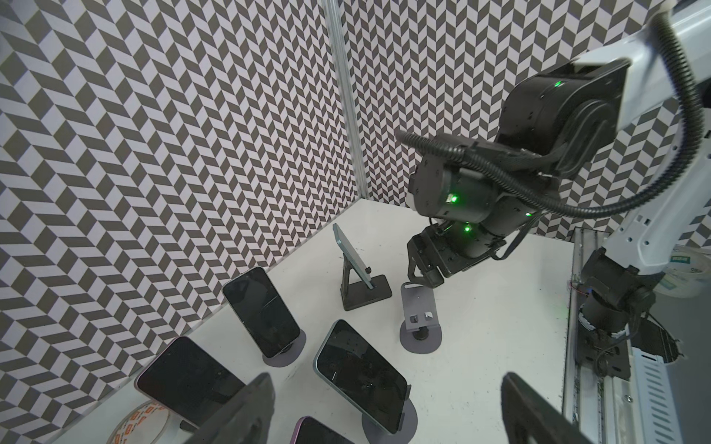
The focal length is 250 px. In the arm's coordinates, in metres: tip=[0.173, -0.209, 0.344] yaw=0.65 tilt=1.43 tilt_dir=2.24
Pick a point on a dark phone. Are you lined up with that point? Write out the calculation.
Dark phone: at (183, 380)
Where the gripper would land if lowered straight down: below the picture
Error right in the picture ≈ -0.305 m
Error up in the picture ≈ 0.135 m
Picture right, in the arm's axes = (cos(yaw), sin(yaw)) = (cos(0.65), sin(0.65)) = (0.796, 0.605)
Picture up, in the arm's axes = (-sin(yaw), cos(yaw)) = (-0.605, 0.796)
Move = error right × picture right + error up × picture up = -0.305 × (0.796, 0.605) + 0.135 × (-0.605, 0.796) = (-0.324, -0.077) m
New position = tip + move = (0.173, -0.209) + (-0.324, -0.077) = (-0.151, -0.286) m
Length of the move = √((-0.324)² + (-0.077)²) = 0.333 m
Lined up (within 0.02 m)? 0.333 ≥ 0.02, so no
